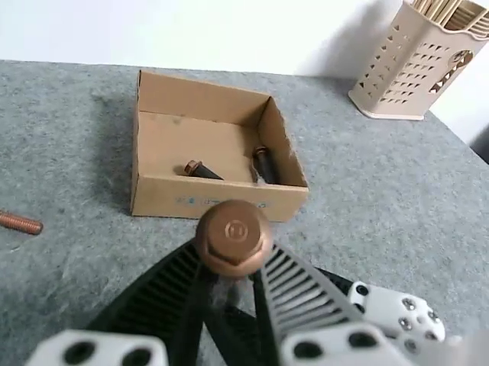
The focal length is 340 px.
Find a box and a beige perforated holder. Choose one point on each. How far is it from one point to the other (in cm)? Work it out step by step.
Box: at (153, 191), depth ≈ 27.7 cm
Beige perforated holder: at (413, 61), depth ≈ 49.9 cm
Offset across the image ≈ 36.6 cm
Depth offset = 49.9 - 27.7 = 22.2 cm
Total distance = √(offset across the image² + depth offset²) = √(36.6² + 22.2²) = 42.8 cm
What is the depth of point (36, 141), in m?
0.32
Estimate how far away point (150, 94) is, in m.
0.38
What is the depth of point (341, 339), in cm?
7.8
